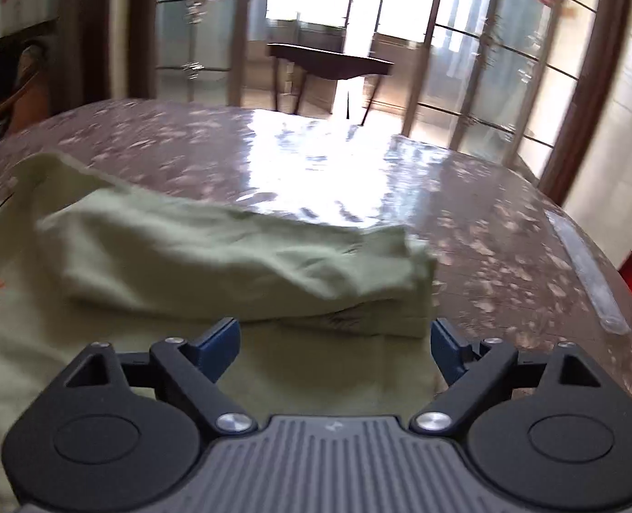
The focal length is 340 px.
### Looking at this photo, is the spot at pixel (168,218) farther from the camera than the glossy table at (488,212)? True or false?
false

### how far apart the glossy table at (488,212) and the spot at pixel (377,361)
About 326 millimeters apart.

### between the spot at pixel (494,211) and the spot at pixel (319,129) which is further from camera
The more distant is the spot at pixel (319,129).

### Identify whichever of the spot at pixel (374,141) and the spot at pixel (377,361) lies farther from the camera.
The spot at pixel (374,141), I'd say.

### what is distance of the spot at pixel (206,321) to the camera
It's roughly 248 millimeters from the lens.

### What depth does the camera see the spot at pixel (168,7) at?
I'd estimate 1918 millimeters.

